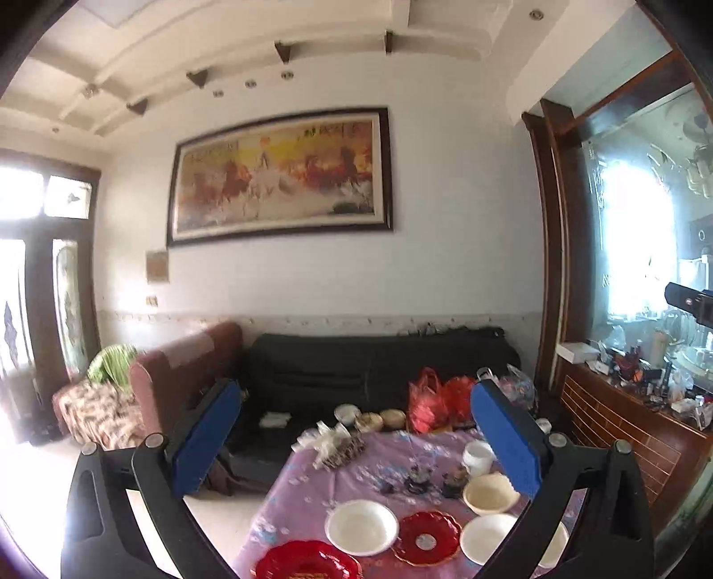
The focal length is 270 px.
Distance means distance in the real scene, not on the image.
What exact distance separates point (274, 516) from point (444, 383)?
4.200 ft

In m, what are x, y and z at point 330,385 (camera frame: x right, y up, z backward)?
(-0.164, -0.541, -1.682)

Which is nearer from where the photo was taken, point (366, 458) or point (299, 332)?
point (366, 458)

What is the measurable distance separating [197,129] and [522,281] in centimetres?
308.9

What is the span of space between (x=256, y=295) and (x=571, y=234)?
2206 millimetres

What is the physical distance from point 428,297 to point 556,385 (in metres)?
1.09

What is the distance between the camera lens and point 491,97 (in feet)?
5.41

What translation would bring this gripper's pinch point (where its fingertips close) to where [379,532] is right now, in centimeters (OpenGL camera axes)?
(5.1, -46.0, -29.6)

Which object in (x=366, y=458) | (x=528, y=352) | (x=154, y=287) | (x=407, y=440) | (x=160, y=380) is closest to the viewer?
(x=366, y=458)

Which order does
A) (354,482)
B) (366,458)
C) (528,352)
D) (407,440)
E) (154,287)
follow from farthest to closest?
1. (154,287)
2. (528,352)
3. (407,440)
4. (366,458)
5. (354,482)

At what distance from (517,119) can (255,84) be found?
7.487ft

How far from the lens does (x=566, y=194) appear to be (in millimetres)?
1231

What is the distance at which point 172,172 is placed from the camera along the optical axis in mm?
1911

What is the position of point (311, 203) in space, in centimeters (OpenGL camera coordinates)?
(-32.0, 69.2, -185.3)

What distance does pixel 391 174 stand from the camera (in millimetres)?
1793

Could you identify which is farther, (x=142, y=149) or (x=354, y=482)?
(x=142, y=149)

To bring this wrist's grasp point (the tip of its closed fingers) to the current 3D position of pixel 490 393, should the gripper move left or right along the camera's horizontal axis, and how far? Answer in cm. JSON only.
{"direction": "right", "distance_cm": 5.3}

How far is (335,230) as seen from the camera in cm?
186.8

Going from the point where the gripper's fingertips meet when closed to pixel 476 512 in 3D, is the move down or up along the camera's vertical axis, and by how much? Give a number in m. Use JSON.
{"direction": "down", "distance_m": 0.453}

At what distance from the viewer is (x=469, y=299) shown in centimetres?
185.2

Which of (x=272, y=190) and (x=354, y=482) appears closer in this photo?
(x=354, y=482)

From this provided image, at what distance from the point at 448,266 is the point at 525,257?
0.64 metres

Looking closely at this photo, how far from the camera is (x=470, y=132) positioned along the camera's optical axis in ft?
5.62

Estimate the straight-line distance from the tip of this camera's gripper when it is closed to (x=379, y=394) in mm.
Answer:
1574

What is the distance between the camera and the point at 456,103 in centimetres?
169.0

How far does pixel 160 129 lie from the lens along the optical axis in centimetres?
187.7

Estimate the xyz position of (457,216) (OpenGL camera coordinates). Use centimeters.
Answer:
(72.2, 59.5, -179.4)
